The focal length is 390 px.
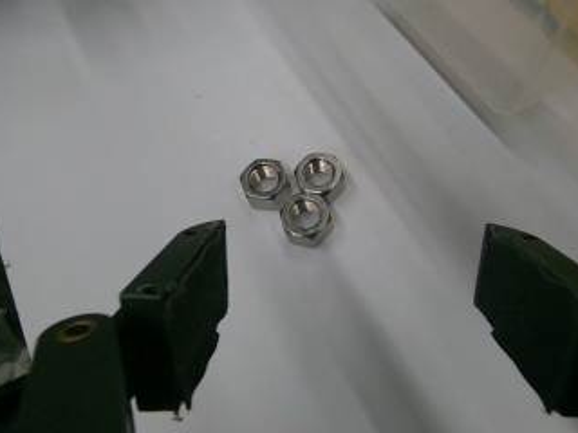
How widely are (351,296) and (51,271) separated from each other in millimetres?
143

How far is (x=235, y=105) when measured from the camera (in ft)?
0.71

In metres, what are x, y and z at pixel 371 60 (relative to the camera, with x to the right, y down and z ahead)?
(0.046, -0.086, 0.214)

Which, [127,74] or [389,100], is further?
[127,74]

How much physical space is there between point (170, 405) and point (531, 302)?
7.2 cm

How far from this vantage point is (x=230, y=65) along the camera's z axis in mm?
230

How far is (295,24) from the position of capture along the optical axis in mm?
235

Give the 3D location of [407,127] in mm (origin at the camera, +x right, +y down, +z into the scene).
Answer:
(60, -45, 193)

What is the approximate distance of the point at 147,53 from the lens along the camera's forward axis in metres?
0.24

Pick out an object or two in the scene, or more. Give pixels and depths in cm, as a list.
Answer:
- nuts (309, 231): 17.3 cm

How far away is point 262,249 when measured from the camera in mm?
181

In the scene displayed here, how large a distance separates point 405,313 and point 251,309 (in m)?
0.07

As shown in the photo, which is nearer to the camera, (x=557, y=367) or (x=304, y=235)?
(x=557, y=367)

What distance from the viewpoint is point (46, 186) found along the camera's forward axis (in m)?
0.21

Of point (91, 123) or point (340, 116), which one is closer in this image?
point (340, 116)

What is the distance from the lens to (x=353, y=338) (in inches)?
6.25

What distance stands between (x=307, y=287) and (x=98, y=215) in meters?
0.11

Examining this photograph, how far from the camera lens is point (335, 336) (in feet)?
0.53
